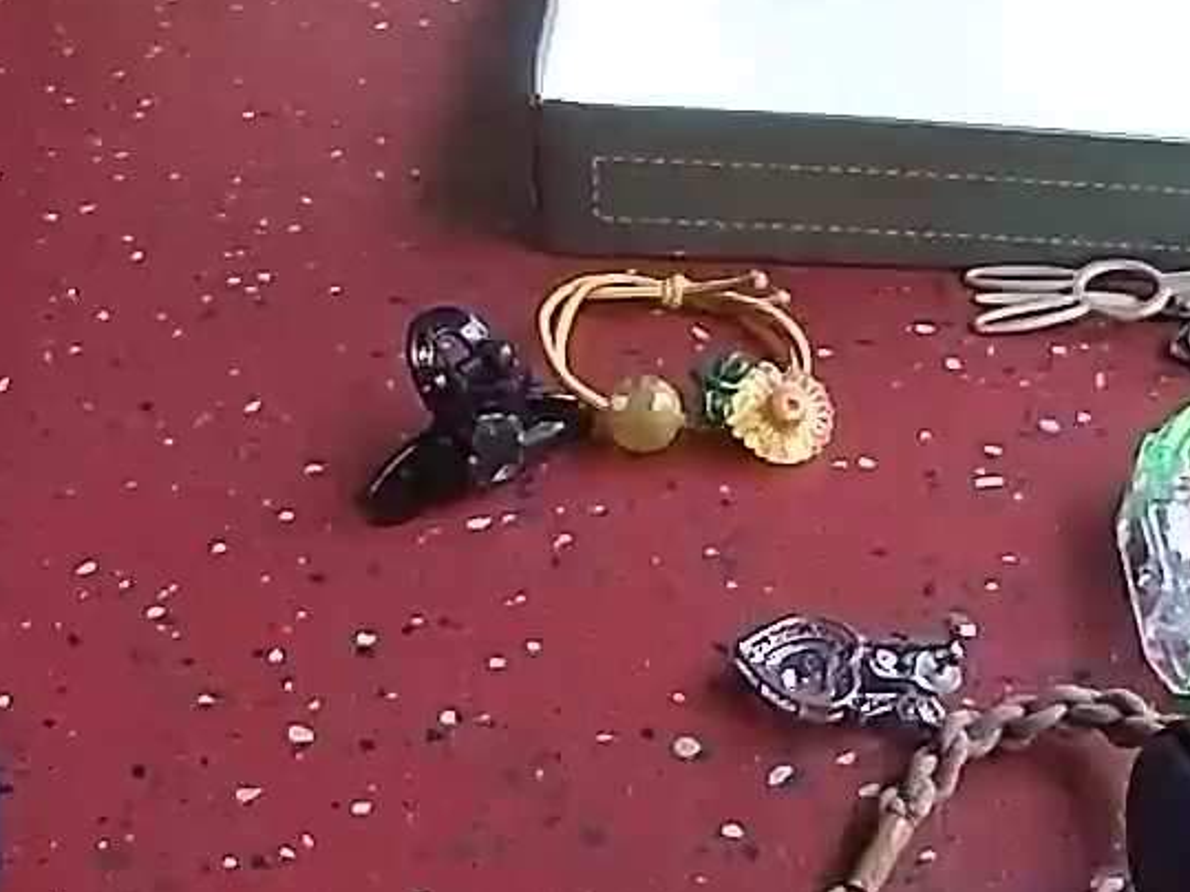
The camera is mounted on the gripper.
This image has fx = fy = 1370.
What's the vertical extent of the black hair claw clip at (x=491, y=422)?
2.4 cm
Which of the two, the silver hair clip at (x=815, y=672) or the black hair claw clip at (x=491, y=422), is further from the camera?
the black hair claw clip
